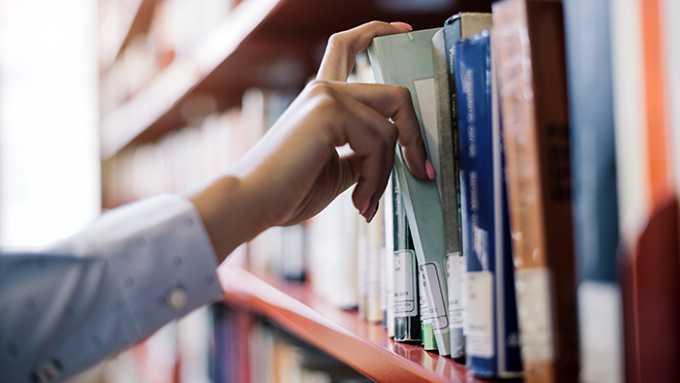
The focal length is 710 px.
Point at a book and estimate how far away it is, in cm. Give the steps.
Position in the image: (450, 161)
Edges: (453, 16), (453, 357)
Apparent span = 357 - 16 = 341 px
Physical span ≈ 24.1 cm
Distance = focal length × physical span / apparent span = 710 × 24.1 / 341 = 50.2 cm
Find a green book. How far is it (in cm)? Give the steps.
Position in the image: (418, 191)
Edges: (403, 34), (441, 352)
Apparent span = √((441 - 403)² + (352 - 34)²) = 320 px
Physical span ≈ 23.5 cm
Distance = focal length × physical span / apparent span = 710 × 23.5 / 320 = 52.1 cm
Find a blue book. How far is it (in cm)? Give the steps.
Position in the image: (484, 217)
Edges: (472, 36), (495, 374)
Apparent span = √((495 - 472)² + (374 - 36)²) = 339 px
Physical span ≈ 21.0 cm
Distance = focal length × physical span / apparent span = 710 × 21.0 / 339 = 44.0 cm
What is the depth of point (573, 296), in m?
0.396
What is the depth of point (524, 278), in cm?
40.5
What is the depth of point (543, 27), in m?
0.405
